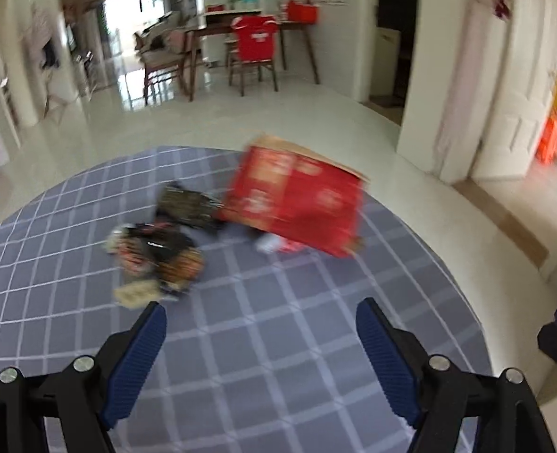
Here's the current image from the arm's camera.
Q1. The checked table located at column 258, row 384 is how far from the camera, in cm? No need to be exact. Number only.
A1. 16

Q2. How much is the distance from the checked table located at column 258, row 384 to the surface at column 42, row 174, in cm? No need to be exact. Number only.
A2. 244

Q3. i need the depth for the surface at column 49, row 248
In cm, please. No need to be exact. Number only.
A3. 24

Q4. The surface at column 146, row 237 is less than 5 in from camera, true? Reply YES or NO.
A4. NO

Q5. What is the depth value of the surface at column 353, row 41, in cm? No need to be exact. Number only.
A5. 225

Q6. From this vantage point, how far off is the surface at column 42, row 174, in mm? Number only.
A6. 1693

